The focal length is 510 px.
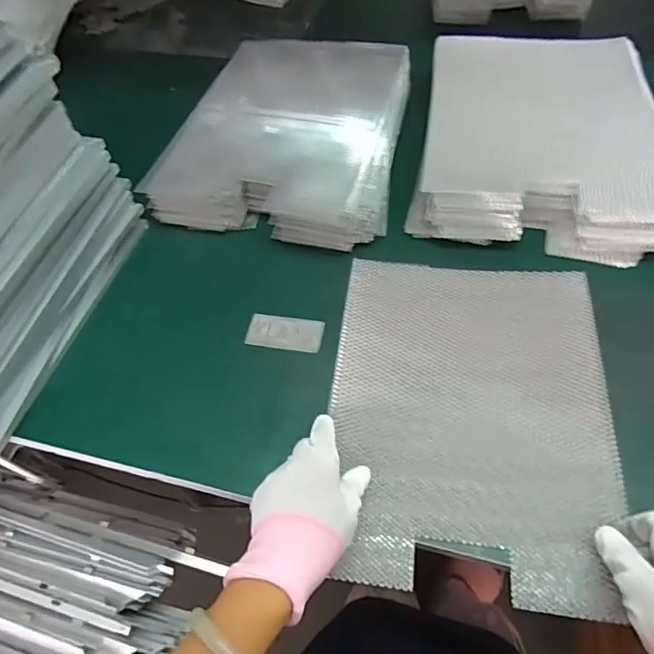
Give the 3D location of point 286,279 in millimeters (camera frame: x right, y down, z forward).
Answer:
(-50, -59, 635)

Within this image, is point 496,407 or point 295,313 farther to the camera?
point 295,313

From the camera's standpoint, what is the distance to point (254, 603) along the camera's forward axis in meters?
0.34

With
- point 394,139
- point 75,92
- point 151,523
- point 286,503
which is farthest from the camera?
point 75,92

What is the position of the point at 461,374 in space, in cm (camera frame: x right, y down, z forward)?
(13.7, 4.8, 51.5)

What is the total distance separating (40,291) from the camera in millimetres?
497

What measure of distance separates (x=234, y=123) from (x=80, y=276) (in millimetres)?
273

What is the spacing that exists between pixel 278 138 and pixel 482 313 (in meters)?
0.32

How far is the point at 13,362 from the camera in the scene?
48.0cm

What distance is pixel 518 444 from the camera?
1.509 ft

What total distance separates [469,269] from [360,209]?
0.14 metres

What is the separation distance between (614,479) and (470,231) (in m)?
0.29

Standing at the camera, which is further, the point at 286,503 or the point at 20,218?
the point at 20,218

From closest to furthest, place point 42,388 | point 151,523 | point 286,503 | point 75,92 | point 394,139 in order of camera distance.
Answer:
point 286,503
point 42,388
point 151,523
point 394,139
point 75,92

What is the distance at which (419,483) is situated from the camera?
1.459 ft

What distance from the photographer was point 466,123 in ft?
2.01

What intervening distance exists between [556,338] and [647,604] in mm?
250

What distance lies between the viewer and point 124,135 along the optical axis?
1116 mm

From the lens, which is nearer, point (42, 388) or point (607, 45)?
point (42, 388)

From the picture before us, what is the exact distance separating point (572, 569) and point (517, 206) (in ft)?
1.13

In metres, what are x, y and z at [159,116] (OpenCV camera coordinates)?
(-0.387, -0.484, 1.167)

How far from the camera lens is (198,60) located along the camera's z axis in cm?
118.5

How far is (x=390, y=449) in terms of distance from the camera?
1.519 feet
